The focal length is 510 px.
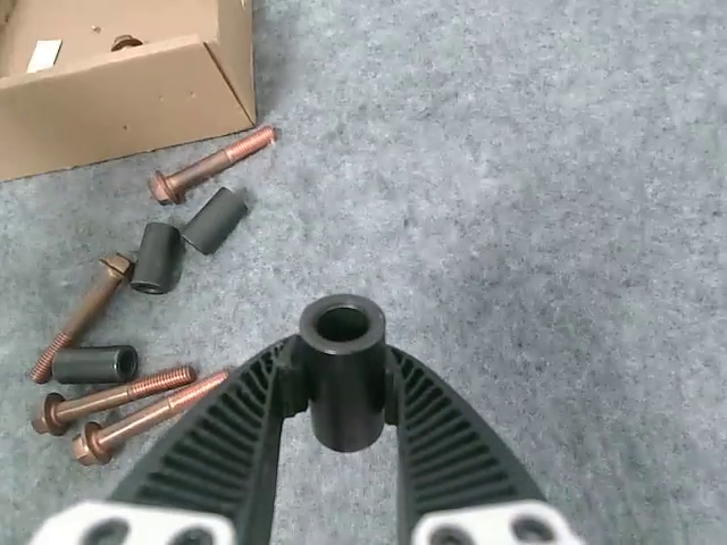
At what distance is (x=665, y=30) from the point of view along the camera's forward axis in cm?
28.3

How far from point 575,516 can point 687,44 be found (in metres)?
0.25

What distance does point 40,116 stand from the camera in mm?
264

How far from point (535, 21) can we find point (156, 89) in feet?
0.70

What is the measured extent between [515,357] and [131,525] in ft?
0.61

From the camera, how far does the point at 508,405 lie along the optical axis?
221 millimetres

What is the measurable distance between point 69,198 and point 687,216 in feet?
1.07

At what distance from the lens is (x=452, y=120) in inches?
11.07

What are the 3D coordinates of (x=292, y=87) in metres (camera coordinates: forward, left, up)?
(0.309, 0.039, 0.106)

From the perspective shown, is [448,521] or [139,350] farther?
[139,350]

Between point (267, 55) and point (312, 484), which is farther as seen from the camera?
point (267, 55)

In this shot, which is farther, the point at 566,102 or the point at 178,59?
the point at 566,102

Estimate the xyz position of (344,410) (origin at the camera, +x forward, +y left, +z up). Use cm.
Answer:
(12.0, 0.3, -3.4)

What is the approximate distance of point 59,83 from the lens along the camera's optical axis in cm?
24.7

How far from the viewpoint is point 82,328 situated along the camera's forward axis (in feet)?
0.85

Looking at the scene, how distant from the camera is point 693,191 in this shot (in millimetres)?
244

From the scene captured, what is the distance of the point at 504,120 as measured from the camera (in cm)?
27.6

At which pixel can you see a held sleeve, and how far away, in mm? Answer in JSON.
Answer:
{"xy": [343, 392], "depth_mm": 116}
